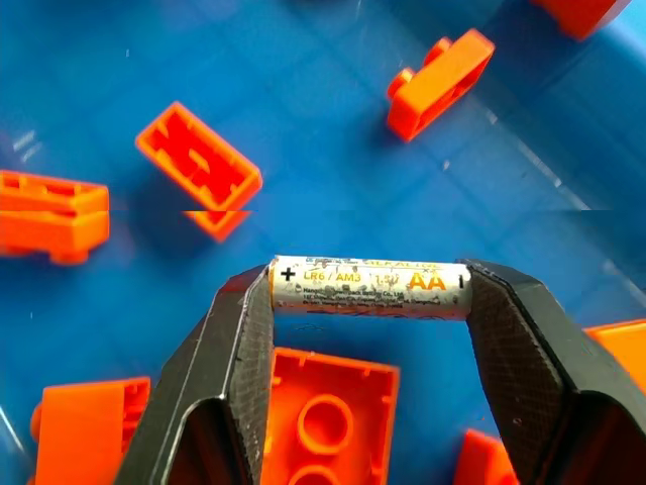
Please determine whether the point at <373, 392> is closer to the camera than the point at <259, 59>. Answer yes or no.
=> yes
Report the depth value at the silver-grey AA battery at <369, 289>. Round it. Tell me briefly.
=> Somewhere near 4 inches.
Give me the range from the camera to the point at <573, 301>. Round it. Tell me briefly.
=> Close to 5 inches.
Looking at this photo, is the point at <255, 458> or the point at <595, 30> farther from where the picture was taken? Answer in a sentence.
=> The point at <595, 30> is further.
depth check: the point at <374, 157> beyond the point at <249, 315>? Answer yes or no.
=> yes
